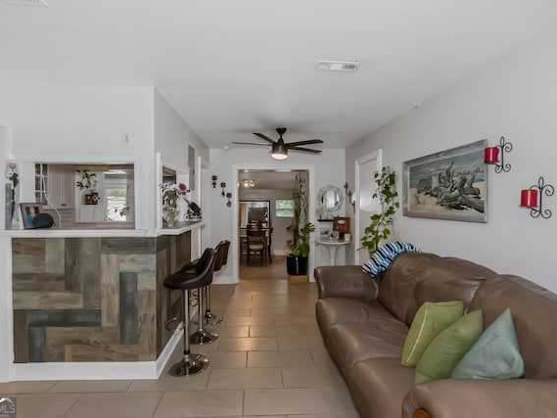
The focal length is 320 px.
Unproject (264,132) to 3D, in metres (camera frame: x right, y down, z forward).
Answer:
(-0.19, -1.06, 4.46)

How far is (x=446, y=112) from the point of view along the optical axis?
2.88 metres

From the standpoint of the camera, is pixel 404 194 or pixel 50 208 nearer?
pixel 50 208

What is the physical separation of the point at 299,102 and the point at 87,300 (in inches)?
103

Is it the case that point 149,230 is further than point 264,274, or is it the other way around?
point 264,274

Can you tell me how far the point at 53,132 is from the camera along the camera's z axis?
260cm

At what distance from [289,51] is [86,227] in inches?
84.6

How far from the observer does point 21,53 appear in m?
2.11

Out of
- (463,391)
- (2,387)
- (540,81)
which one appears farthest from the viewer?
(2,387)

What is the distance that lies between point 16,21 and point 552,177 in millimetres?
3145

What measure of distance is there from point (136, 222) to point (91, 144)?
2.47ft

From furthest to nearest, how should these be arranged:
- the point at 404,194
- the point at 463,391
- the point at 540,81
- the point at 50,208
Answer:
the point at 404,194 > the point at 50,208 > the point at 540,81 > the point at 463,391

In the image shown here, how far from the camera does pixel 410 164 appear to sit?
3.48 metres

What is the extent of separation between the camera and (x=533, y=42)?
6.52ft

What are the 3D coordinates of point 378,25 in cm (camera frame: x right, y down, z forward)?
(56, -104, 184)

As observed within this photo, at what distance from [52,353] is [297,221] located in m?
4.47

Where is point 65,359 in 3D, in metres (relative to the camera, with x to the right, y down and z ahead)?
(-1.76, 1.24, 2.59)

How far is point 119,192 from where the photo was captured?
11.9 ft

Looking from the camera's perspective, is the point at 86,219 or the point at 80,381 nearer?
the point at 80,381

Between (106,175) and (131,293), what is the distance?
5.59 ft

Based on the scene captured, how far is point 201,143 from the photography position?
4.90 metres

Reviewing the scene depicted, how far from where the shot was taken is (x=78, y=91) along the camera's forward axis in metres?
2.64

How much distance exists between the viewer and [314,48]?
2.10m
